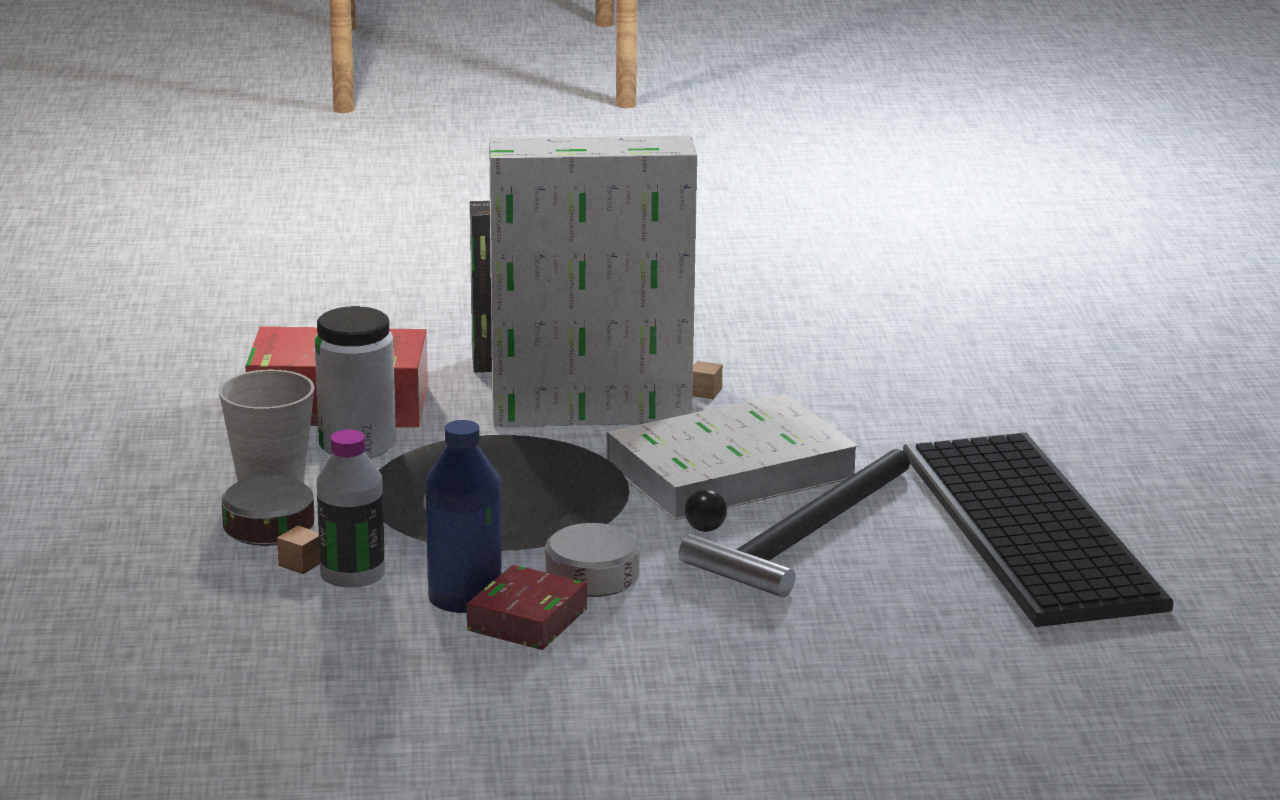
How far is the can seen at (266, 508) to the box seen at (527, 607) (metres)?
0.30
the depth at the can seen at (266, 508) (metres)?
2.52
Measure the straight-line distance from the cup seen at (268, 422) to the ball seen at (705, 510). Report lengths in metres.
0.42
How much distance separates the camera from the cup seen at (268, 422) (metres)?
2.58
